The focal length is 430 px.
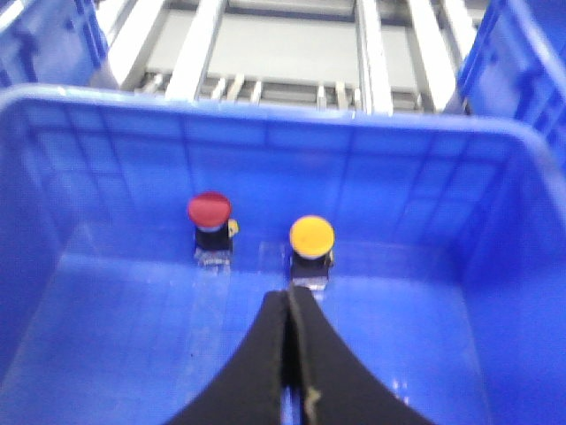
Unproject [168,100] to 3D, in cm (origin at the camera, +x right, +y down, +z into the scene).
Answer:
(-9.1, -7.9, 33.5)

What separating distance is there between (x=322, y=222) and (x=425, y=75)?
424 mm

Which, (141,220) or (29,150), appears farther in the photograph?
(141,220)

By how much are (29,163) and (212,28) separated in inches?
19.77

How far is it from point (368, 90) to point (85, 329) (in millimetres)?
493

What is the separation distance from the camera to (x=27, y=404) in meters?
0.340

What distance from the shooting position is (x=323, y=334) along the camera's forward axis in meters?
0.089

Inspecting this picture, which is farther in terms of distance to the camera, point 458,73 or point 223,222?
point 458,73

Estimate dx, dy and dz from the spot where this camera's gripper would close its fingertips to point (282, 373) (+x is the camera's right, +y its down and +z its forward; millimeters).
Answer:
(-1, 0, -37)

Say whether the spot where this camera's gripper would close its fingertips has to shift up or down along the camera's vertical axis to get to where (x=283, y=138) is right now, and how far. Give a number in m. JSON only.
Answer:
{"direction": "up", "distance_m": 0.083}

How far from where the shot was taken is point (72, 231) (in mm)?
438

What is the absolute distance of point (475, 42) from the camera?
1.841ft

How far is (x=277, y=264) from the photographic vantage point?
43.0cm

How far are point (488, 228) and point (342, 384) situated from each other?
344mm

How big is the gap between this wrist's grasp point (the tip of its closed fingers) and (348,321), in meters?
0.295

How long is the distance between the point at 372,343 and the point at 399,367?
2.9 centimetres

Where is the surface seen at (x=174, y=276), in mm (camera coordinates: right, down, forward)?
(-107, 71, 417)

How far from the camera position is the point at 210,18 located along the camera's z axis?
80.3cm

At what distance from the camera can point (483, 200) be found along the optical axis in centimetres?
37.9

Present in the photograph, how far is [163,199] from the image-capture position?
41.4 centimetres

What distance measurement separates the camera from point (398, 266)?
43.3 cm

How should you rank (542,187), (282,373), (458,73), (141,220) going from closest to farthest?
(282,373), (542,187), (141,220), (458,73)

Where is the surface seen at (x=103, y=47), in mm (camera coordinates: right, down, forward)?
(-266, -226, 633)

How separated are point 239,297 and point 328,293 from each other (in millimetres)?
85

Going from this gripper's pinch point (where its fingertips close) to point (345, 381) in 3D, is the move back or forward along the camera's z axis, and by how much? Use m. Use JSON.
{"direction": "back", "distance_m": 0.045}

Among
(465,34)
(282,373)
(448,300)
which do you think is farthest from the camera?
(465,34)

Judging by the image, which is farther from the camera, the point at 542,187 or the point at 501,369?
the point at 501,369
